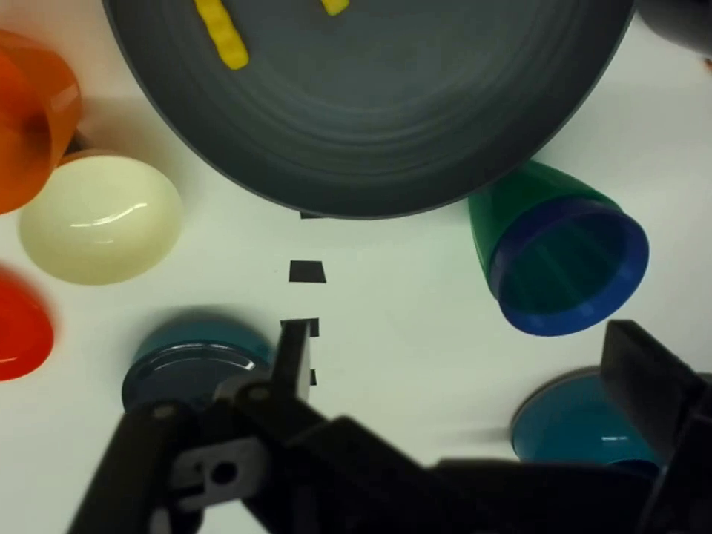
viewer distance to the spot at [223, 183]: 33 cm
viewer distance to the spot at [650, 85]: 33 cm
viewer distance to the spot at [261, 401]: 11 cm
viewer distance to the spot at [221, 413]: 12 cm
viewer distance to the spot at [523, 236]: 26 cm
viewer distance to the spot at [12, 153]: 27 cm
